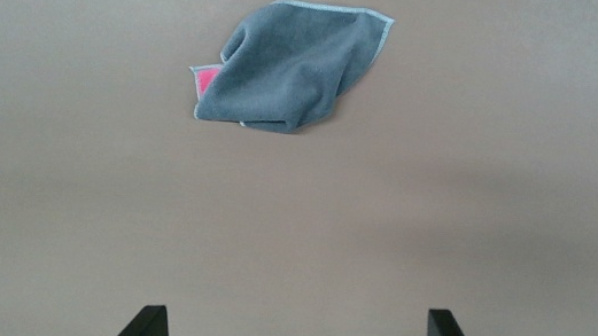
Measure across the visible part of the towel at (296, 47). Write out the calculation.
Physical size ~ 16.3 cm
Edges: (282, 132), (304, 2)
Size in the image = sqrt((304 - 282)**2 + (132 - 2)**2) = 132 px
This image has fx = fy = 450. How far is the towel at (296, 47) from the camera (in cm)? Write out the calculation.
Distance from the camera = focal length * physical size / size in the image = 450 * 16.3 / 132 = 55.6 cm
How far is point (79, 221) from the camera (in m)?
0.612
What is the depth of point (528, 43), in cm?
54.4
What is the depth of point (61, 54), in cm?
56.3
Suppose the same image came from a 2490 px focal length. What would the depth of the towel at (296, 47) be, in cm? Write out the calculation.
Distance from the camera = focal length * physical size / size in the image = 2490 * 16.3 / 132 = 307.5 cm
